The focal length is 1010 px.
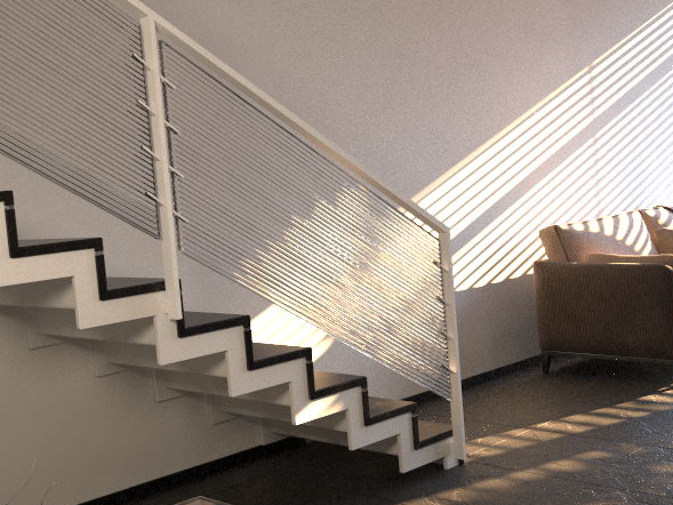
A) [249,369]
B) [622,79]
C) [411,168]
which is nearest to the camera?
[249,369]

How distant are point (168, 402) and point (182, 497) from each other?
0.42m

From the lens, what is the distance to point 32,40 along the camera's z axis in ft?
9.69

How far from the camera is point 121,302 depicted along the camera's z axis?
10.6ft

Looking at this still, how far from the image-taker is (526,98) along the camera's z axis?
21.4ft

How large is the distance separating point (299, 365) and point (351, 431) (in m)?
0.40

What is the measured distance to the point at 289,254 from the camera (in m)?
3.71

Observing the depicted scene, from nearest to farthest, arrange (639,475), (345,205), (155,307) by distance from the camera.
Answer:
(155,307)
(345,205)
(639,475)

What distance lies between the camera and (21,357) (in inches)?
156

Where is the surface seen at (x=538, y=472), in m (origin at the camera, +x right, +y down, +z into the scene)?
(0.85, 0.93, 4.33)

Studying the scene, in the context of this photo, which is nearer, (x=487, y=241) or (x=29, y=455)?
(x=29, y=455)

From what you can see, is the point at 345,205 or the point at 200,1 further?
the point at 200,1

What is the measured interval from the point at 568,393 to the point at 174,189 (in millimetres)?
3167

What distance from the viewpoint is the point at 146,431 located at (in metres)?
4.39

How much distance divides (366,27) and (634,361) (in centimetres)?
241

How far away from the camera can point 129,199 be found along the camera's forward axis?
3199mm

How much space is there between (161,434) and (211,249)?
1.34 m

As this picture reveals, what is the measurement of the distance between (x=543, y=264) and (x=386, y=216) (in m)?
2.32

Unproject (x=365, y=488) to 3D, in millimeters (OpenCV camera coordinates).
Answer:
(119, 995, 4271)

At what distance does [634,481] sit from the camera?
4.12 metres

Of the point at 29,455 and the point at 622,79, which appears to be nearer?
the point at 29,455

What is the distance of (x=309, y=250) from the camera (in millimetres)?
3778

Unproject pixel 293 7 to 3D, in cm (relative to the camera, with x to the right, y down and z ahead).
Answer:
(-22, -122, 504)
